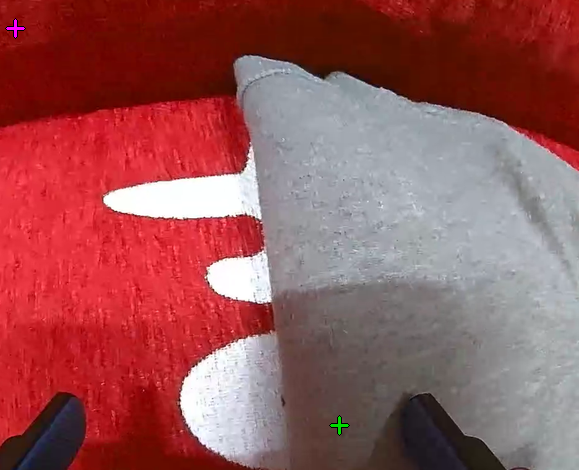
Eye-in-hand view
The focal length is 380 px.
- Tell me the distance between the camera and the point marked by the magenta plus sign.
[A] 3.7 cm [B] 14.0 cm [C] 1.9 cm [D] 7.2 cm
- B
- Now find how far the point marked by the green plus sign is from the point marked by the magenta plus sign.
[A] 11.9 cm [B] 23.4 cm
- B
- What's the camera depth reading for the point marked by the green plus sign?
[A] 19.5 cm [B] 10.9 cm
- B
